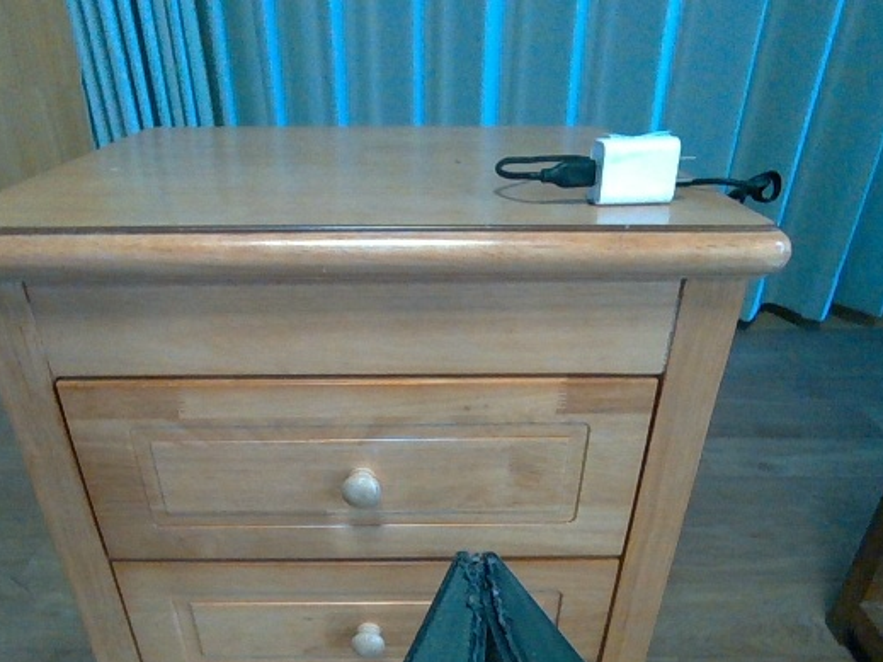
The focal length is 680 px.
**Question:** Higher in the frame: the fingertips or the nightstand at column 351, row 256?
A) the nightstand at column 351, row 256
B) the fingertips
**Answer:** A) the nightstand at column 351, row 256

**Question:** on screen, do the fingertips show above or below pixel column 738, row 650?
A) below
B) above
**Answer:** B) above

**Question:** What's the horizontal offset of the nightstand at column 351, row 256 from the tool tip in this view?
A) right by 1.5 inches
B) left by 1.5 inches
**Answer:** B) left by 1.5 inches

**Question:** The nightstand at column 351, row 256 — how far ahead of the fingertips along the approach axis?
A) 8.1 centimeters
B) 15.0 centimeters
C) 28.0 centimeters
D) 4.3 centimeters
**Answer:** C) 28.0 centimeters

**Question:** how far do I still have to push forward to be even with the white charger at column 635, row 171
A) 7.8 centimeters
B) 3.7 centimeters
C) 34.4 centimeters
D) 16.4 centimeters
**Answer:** C) 34.4 centimeters

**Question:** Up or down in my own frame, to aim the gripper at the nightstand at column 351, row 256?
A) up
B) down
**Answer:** B) down

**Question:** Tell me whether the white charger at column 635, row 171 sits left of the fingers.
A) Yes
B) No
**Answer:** B) No

